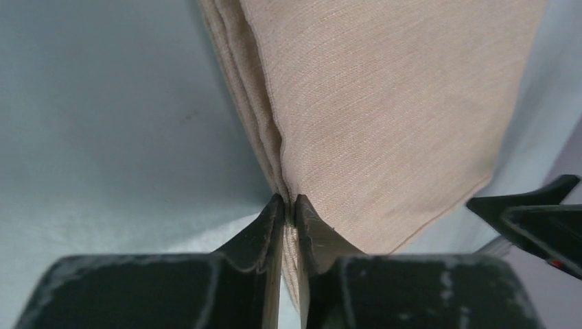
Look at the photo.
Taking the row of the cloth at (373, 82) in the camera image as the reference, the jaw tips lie below it.
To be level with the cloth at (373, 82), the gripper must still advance 1.9 in.
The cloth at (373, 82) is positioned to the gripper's right.
